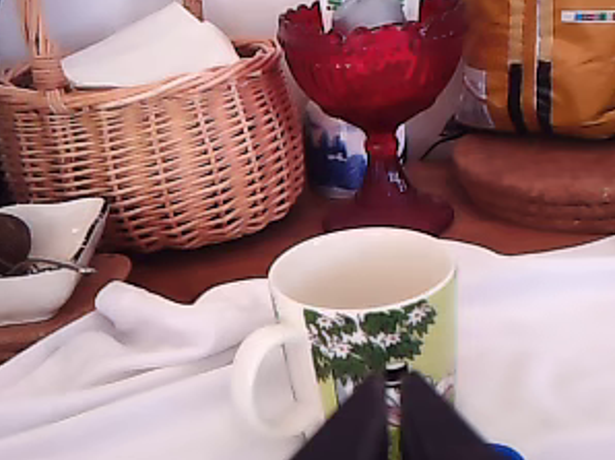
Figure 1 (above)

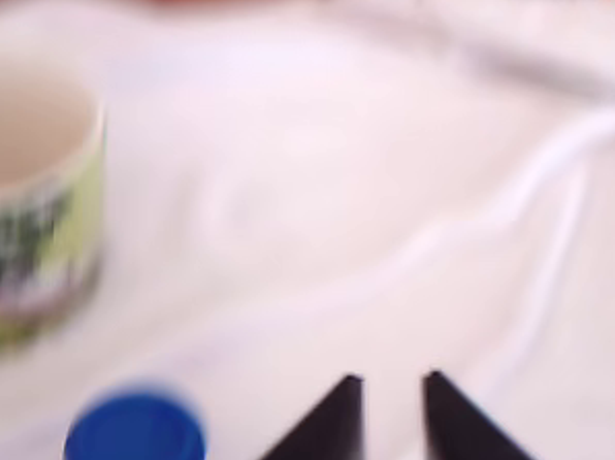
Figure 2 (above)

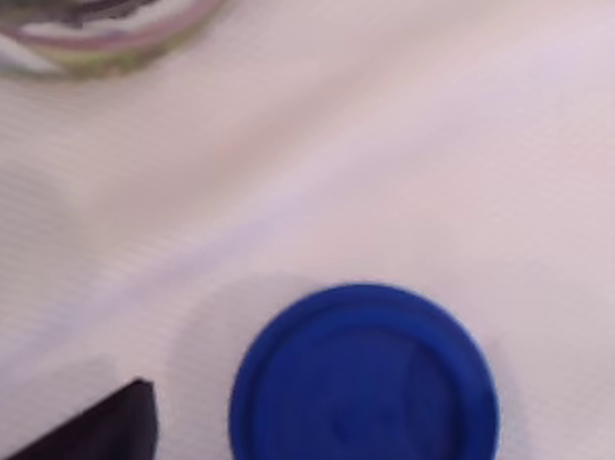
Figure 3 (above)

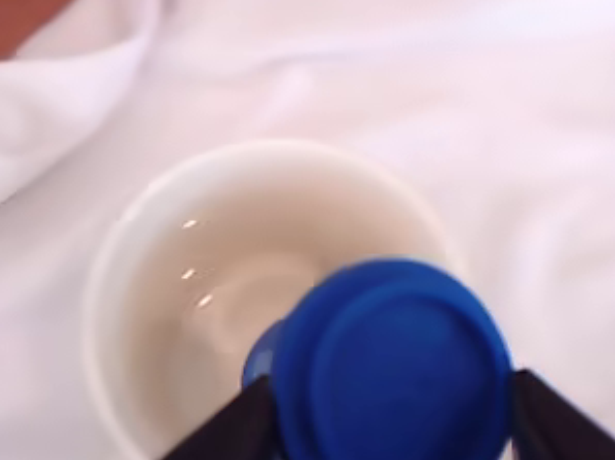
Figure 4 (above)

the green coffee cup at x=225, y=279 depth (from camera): 270 mm.
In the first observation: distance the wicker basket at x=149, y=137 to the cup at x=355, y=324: 268 mm.
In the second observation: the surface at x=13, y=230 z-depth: 280 mm.
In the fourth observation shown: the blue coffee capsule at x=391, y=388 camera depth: 117 mm.
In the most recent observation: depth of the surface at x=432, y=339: 119 mm.
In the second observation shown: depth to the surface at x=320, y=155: 403 mm.
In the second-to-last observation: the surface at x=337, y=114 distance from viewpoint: 187 mm.
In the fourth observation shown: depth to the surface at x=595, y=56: 324 mm.
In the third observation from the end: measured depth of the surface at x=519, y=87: 445 mm.
